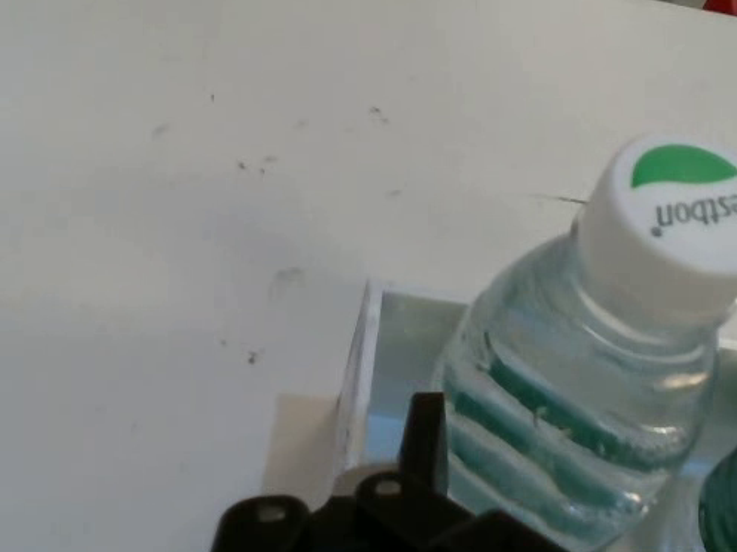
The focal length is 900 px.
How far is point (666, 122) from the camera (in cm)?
46.1
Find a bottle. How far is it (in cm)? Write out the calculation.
Pixel: (572, 376)
Edges: (501, 274), (708, 394)
Size in pixels = √((708 − 501)² + (394 − 274)²) = 239 px
Actual size ≈ 4.9 cm
Distance from the camera = focal length × actual size ÷ size in pixels = 900 × 4.9 ÷ 239 = 18.5 cm
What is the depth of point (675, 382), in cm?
17.4
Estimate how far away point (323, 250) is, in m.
0.364
